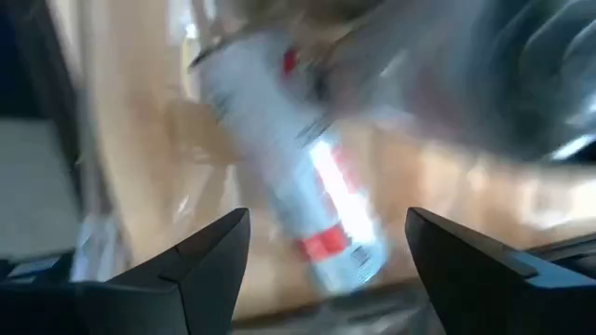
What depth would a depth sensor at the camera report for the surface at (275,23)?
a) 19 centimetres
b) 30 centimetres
a
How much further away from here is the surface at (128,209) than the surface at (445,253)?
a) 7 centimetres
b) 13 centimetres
b
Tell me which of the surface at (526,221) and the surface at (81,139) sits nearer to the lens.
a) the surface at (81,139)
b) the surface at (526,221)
a
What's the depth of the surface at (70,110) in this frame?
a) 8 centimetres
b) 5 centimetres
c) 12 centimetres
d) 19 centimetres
d
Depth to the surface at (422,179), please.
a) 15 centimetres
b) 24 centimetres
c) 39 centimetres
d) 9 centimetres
b
